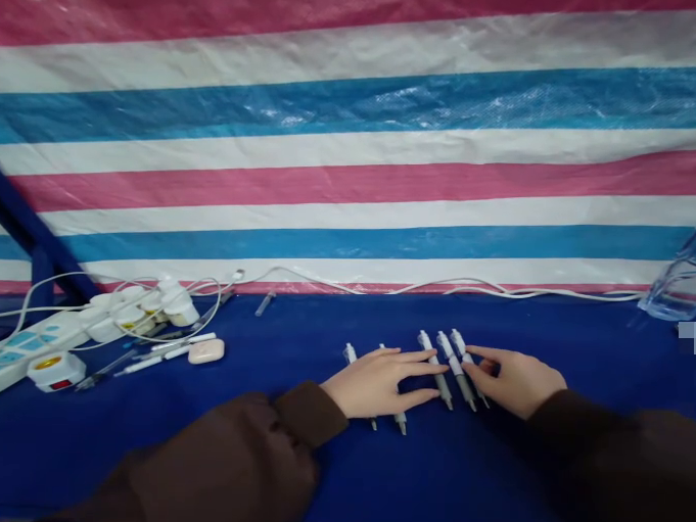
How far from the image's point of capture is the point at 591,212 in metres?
0.484

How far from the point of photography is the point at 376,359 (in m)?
0.332

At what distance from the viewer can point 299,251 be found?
596mm

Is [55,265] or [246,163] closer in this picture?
[246,163]

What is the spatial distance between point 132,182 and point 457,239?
530 millimetres

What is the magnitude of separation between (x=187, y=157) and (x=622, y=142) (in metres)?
0.586

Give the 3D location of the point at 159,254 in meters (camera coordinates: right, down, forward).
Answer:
(-0.347, -0.014, 0.600)

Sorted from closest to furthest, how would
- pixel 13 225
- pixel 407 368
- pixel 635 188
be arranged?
pixel 407 368 → pixel 635 188 → pixel 13 225

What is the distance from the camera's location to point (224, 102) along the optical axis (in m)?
0.457

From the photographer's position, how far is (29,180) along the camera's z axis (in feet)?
1.633

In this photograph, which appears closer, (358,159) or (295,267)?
(358,159)

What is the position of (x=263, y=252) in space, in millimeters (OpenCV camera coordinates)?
(-155, -19, 600)

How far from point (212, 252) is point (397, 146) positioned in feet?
1.303

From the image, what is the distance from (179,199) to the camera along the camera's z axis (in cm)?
53.3

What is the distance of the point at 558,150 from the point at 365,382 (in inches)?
17.40

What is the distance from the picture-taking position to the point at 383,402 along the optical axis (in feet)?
0.990

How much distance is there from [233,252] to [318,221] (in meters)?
0.186

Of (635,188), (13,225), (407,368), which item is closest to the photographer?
(407,368)

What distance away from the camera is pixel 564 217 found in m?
0.495

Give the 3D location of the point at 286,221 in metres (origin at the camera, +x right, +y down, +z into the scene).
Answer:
(-0.103, -0.087, 0.549)

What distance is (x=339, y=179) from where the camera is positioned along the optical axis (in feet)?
1.667

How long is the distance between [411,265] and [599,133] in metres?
0.338

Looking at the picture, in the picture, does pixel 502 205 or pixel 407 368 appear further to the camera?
pixel 502 205
